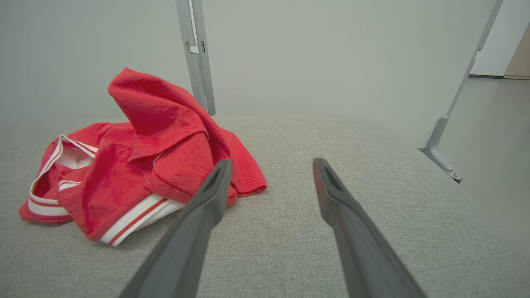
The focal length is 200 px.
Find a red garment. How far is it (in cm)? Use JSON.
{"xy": [124, 172], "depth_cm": 20.9}
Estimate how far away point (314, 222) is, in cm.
22.3
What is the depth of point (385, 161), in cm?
32.4
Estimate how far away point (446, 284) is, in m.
0.176
